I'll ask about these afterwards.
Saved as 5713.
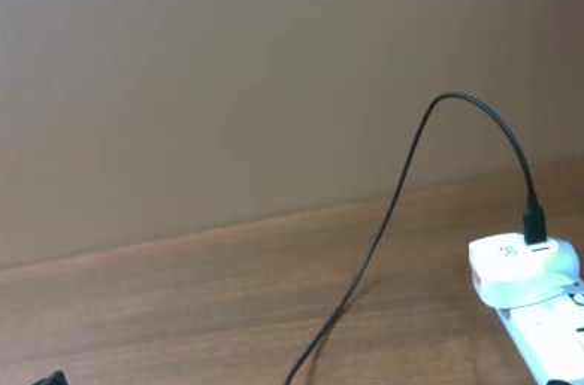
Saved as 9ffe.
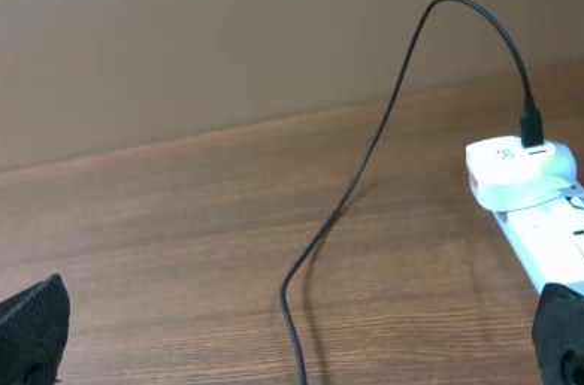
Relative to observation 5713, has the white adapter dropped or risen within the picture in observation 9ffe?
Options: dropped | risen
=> risen
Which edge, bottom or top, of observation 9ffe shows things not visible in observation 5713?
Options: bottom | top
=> bottom
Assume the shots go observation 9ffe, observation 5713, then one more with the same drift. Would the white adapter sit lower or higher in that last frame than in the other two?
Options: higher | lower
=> lower
